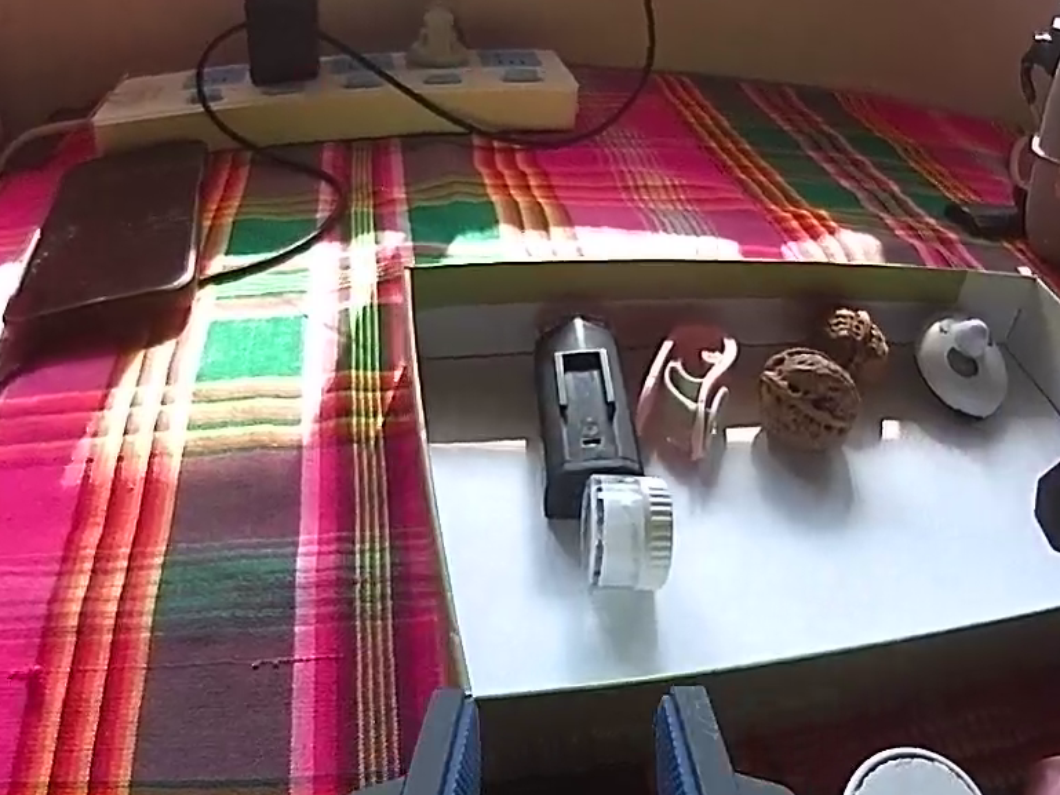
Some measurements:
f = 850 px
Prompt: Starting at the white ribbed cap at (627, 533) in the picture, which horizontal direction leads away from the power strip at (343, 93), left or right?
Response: right

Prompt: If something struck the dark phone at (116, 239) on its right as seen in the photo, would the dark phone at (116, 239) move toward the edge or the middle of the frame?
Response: the edge

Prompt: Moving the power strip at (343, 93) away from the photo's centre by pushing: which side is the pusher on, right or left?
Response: right

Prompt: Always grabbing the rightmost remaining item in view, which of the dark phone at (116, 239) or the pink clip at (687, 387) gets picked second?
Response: the dark phone

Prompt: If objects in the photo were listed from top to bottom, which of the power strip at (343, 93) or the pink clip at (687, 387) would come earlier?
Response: the power strip

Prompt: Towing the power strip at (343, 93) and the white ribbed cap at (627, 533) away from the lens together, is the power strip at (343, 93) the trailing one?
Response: no

